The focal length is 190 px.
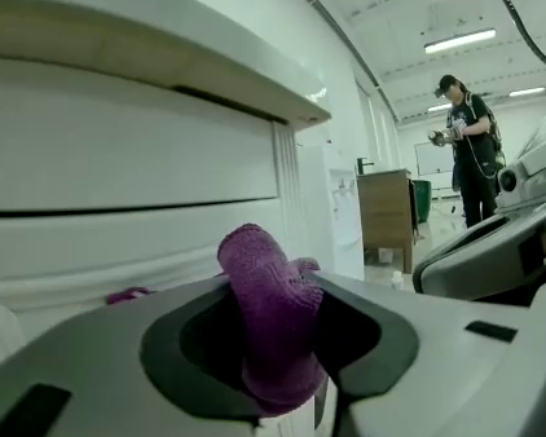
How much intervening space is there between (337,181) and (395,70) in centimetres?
396.2

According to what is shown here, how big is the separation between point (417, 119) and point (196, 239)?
5907 mm

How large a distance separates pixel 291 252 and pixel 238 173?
0.120m

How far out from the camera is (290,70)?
15.5 centimetres

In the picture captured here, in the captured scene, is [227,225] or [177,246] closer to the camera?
[177,246]

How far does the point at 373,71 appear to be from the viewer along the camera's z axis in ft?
8.430

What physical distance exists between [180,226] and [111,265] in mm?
53

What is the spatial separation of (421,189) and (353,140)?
156.3 cm

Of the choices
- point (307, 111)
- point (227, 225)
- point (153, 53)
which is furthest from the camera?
point (307, 111)

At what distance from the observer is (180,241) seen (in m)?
0.138

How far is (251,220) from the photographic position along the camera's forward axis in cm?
19.2

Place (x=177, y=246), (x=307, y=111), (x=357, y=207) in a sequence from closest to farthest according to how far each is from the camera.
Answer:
(x=177, y=246), (x=307, y=111), (x=357, y=207)

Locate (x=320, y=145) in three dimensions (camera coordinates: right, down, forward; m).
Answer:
(0.178, -0.269, 0.676)

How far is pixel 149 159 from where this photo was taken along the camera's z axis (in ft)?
0.392

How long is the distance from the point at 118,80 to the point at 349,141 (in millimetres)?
1906

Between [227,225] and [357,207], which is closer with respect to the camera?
[227,225]

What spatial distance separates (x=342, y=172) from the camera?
2.491ft

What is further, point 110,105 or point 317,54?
point 317,54

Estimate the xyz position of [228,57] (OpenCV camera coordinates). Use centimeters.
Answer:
(-3.2, -10.9, 10.3)

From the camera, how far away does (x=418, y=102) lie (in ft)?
11.881

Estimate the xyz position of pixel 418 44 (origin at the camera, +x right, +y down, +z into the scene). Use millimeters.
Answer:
(2416, -2690, 1905)

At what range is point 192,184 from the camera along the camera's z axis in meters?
0.146

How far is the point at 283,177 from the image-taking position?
23.3cm
